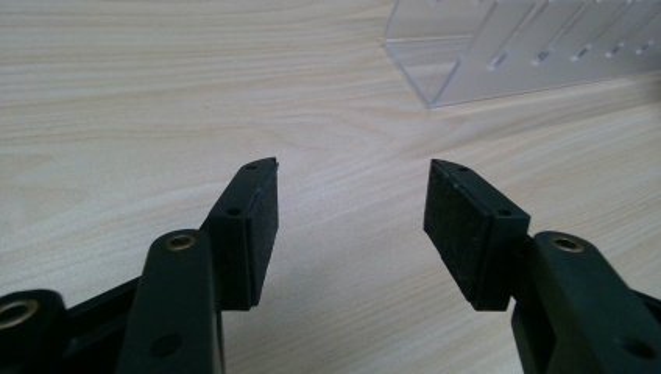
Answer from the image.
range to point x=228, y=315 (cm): 12
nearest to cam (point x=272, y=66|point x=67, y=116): point x=67, y=116
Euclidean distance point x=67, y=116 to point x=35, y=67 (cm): 4
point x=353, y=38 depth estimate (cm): 24
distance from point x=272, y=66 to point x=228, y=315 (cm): 14
